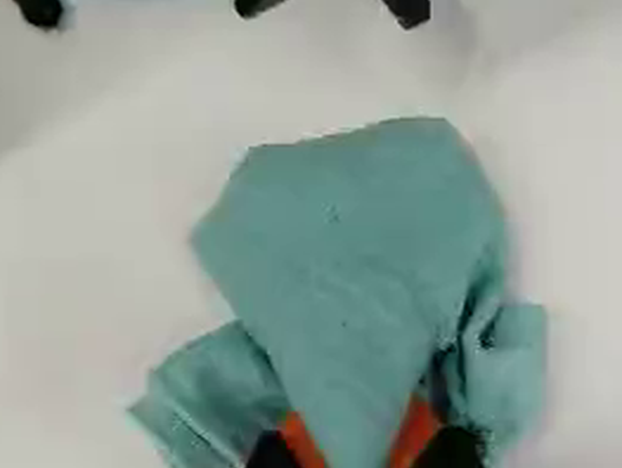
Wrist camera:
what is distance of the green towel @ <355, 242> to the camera 6 inches
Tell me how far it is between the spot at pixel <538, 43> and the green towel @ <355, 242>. 5 inches
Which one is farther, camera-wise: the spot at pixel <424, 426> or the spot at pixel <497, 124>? the spot at pixel <497, 124>
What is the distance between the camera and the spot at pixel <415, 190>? 7 inches
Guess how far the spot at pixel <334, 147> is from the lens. 7 inches
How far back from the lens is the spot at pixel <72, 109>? 11 inches
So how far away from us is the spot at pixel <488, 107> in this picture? 9 inches
